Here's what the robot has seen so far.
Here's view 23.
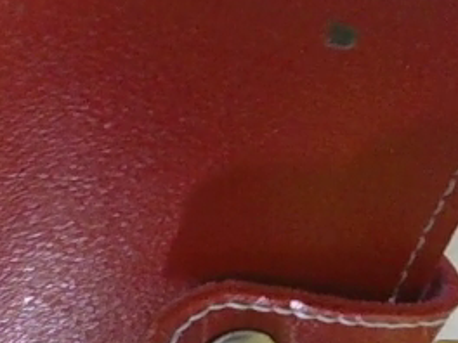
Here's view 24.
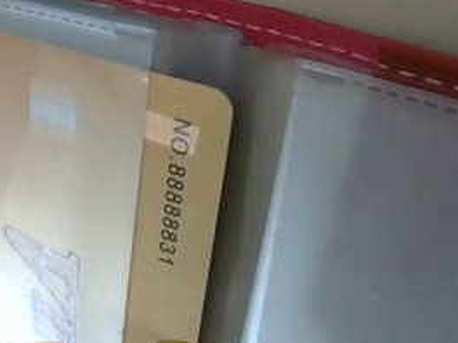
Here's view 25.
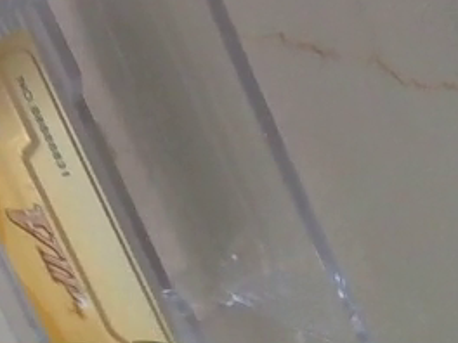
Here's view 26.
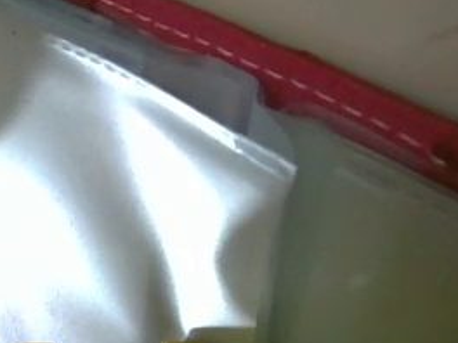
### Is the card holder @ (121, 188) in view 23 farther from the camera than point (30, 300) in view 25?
No.

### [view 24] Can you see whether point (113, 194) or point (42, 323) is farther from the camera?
Point (42, 323).

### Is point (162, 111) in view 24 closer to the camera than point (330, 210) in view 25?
Yes.

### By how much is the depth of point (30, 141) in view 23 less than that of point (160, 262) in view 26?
1.2 in.

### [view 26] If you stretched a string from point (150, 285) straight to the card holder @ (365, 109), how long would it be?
1.6 in.

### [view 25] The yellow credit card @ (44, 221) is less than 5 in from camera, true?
No.

